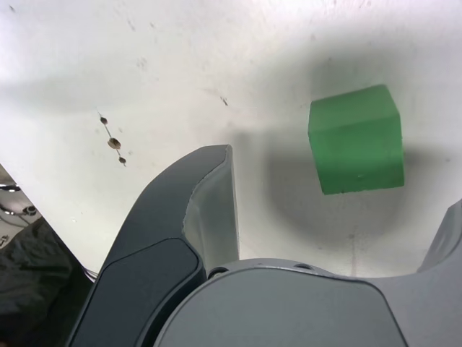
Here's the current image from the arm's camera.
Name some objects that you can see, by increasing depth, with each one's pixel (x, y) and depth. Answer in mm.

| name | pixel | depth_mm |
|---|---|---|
| green cube | [355, 139] | 131 |
| black fabric | [42, 286] | 659 |

